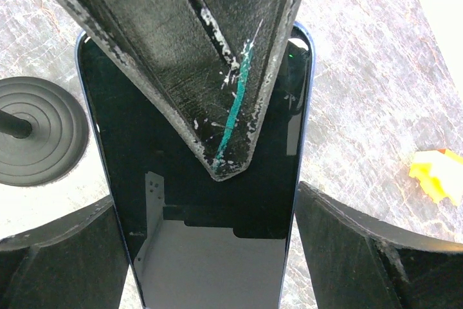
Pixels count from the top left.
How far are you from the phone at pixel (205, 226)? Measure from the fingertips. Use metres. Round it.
0.04 m
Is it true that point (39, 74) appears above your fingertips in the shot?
yes
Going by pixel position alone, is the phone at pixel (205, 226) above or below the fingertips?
below
